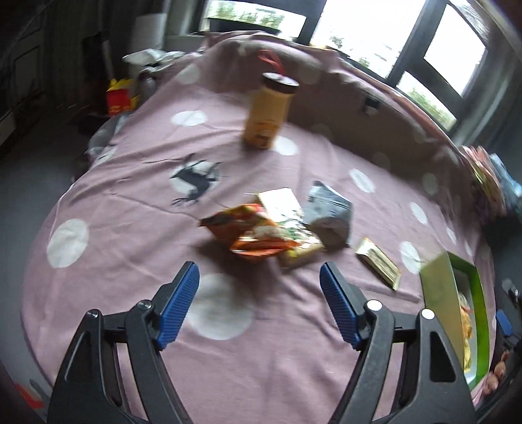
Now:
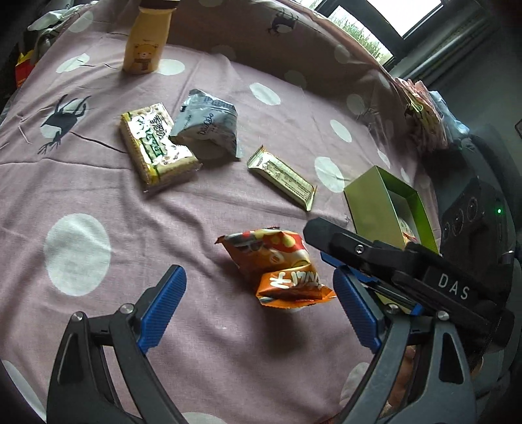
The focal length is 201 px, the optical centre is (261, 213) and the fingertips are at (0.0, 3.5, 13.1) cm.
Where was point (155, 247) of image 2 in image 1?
[291, 310]
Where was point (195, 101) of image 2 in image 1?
[320, 194]
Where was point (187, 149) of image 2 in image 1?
[316, 236]
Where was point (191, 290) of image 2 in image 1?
[313, 344]
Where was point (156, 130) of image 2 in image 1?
[290, 216]
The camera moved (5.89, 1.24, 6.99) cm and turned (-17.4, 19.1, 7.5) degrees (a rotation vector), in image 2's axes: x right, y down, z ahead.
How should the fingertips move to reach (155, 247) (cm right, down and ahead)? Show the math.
In image 1: (291, 310)
Lens distortion: too large to triangulate
Depth ≈ 14.7 cm
Right of the camera ≈ -8.8 cm
Down from the camera ≈ 2.8 cm
From the fingertips = (right, down, depth) - fingertips = (-8.8, 2.8, 14.7) - (0.0, 3.5, 13.1) = (-8.8, -0.7, 1.6) cm
Would the fingertips close on that exact spot? no
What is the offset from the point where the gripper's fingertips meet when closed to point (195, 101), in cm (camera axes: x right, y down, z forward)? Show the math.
In image 1: (320, 194)
Lens distortion: too large to triangulate
Depth ≈ 19.3 cm
Right of the camera ≈ -7.5 cm
Down from the camera ≈ -12.7 cm
From the fingertips = (right, down, depth) - fingertips = (-7.5, -12.7, 19.3) - (0.0, 3.5, 13.1) = (-7.5, -16.2, 6.2) cm
Would the fingertips close on that exact spot? no
